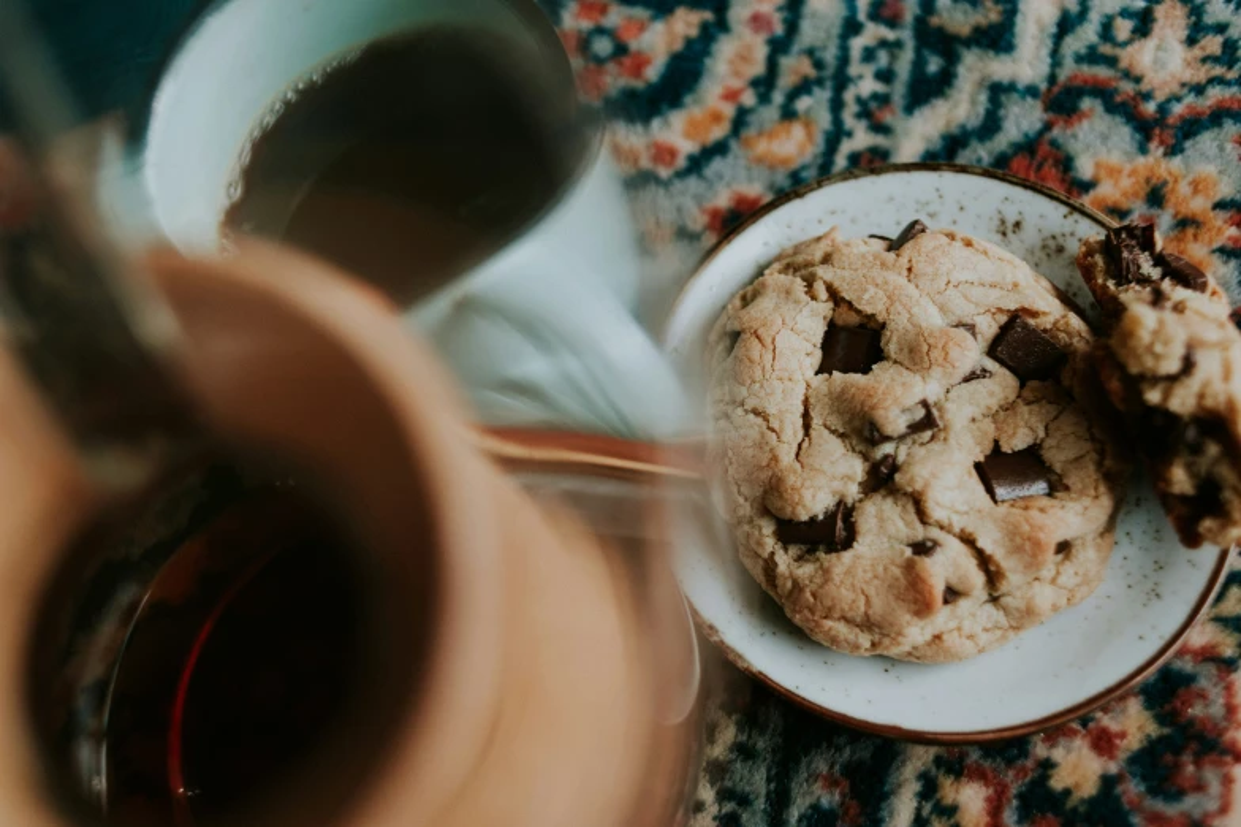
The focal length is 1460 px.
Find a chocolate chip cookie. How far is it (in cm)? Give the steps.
Position in the image: (912, 444)
Edge pixels: (801, 244), (1013, 634)
Apparent size = sqrt((1013 - 801)^2 + (634 - 244)^2) = 444 px
Actual size: about 10.7 cm
Depth = focal length * actual size / apparent size = 1460 * 10.7 / 444 = 35.2 cm
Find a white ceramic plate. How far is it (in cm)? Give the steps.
Position in the image: (1036, 655)
Edge pixels: (846, 175), (1012, 735)
Apparent size = sqrt((1012 - 846)^2 + (735 - 175)^2) = 584 px
Actual size: about 14.6 cm
Depth = focal length * actual size / apparent size = 1460 * 14.6 / 584 = 36.5 cm
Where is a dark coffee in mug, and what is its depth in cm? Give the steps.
Position in the image: (412, 157)
Edge pixels: (228, 211), (576, 110)
Apparent size = sqrt((576 - 228)^2 + (211 - 110)^2) = 362 px
Actual size: about 7.8 cm
Depth = focal length * actual size / apparent size = 1460 * 7.8 / 362 = 31.5 cm
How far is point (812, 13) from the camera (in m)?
0.44
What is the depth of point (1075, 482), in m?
0.35
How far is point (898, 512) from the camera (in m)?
0.35
